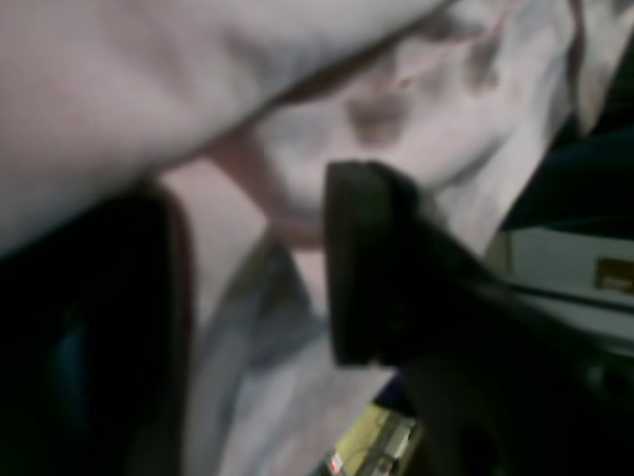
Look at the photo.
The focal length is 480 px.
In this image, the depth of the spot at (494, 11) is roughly 246 millimeters.
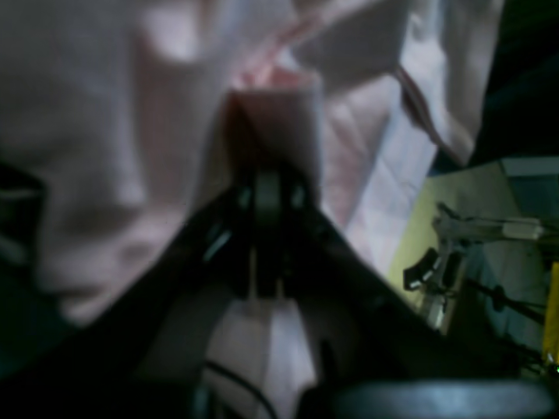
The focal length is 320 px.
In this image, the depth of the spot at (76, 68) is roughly 91 millimeters.
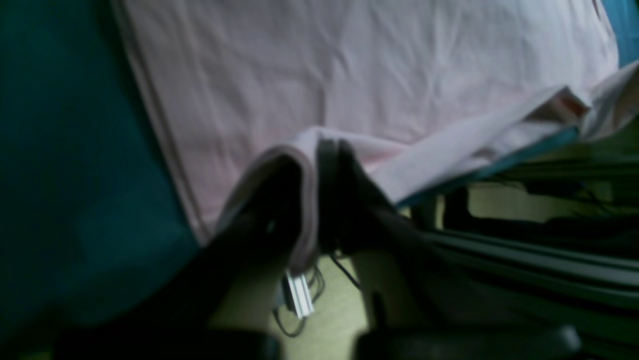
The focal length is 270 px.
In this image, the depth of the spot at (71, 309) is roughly 127 millimeters.
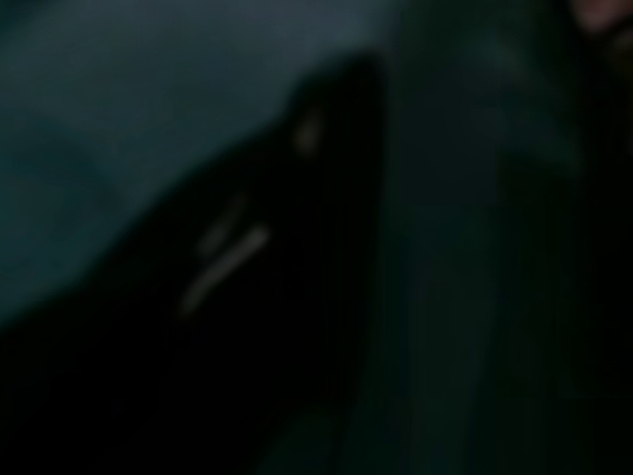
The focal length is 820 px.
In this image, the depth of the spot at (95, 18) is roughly 101 millimeters.
